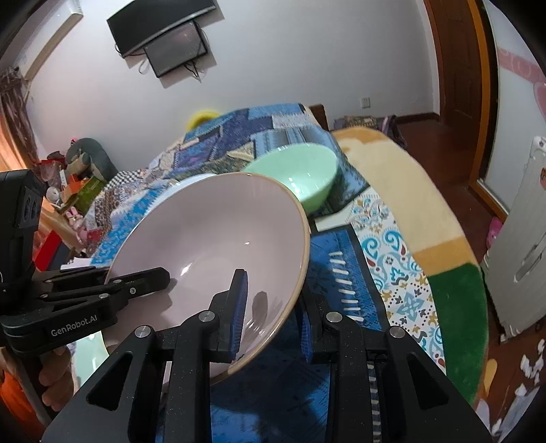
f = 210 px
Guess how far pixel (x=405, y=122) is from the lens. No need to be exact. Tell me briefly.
Pixel (x=405, y=122) is at a depth of 147 cm.

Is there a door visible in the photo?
Yes, a brown door is visible at the upper right.

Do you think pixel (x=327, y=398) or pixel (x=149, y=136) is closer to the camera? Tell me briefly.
Out of pixel (x=327, y=398) and pixel (x=149, y=136), closest to the camera is pixel (x=327, y=398).

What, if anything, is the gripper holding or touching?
The gripper is holding a large pale pink bowl.

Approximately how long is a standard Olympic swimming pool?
50 metres

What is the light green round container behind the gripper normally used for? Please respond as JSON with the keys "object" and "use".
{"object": "light green bowl", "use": "holding or serving food"}

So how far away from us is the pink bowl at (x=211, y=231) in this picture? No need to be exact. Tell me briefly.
The pink bowl at (x=211, y=231) sits 18 cm from the camera.

